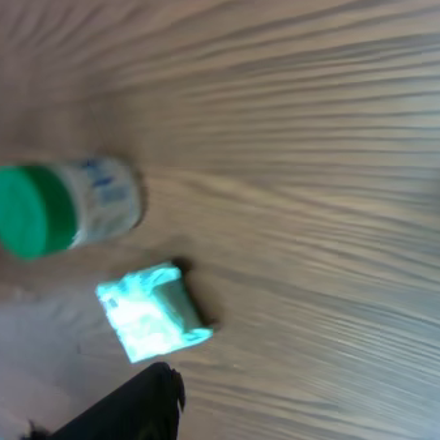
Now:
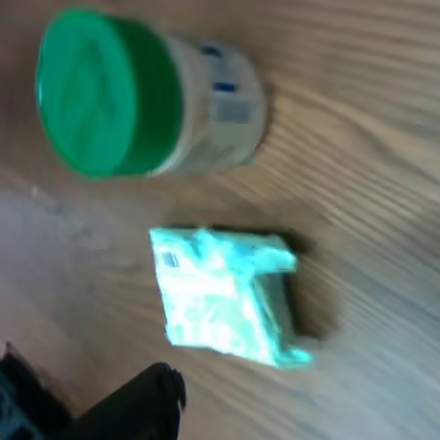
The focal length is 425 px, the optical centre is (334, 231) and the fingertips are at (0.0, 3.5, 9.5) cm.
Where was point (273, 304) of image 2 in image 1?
[174, 304]
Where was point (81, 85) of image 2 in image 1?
[13, 209]
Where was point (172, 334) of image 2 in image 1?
[130, 355]
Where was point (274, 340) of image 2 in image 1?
[180, 326]
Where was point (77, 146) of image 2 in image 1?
[21, 243]
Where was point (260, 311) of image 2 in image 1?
[164, 309]
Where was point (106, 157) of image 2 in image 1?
[34, 245]
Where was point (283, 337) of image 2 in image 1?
[187, 324]
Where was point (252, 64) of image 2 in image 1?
[123, 162]
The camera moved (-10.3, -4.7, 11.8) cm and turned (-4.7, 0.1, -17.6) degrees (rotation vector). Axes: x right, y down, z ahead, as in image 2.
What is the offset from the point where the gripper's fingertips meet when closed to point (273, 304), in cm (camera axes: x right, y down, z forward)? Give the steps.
Same point in image 1: (174, 304)
Lens distortion: small
Corrected for the turn = (174, 304) rotated by (4.7, -0.1, 17.6) degrees = (165, 218)
Disparity in x = 165 - 273 = -108 px
Pixels from centre = 165 - 334 = -169 px
Depth = (focal length · move right - pixels from centre · move ahead) / disparity = (425 · (-10.3) - (-169) · 11.8) / (-108) = (-4377.5 - (-1994.2)) / (-108) = -2383.3 / (-108) = 22.1 cm
Right of the camera = (x - centre x) · depth / focal length = (273 - 334) · 22.1 / 425 = -3.2 cm
Down from the camera = (y - centre y) · depth / focal length = (304 - 231) · 22.1 / 425 = 3.8 cm
Offset = (right, down, depth) - fingertips = (-3.2, 3.8, 22.1) - (0.0, 3.5, 9.5) = (-3.2, 0.3, 12.6) cm
If I closed now, would that point be between the fingertips? no
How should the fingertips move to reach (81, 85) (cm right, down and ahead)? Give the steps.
Same point in image 1: (13, 209)
Lens distortion: too large to triangulate
Depth by eye ≈ 16.9 cm
Right of the camera ≈ -10.2 cm
Down from the camera ≈ -5.9 cm
Offset = (right, down, depth) - fingertips = (-10.2, -5.9, 16.9) - (0.0, 3.5, 9.5) = (-10.2, -9.4, 7.4) cm
If I closed now, would that point be between the fingertips? no
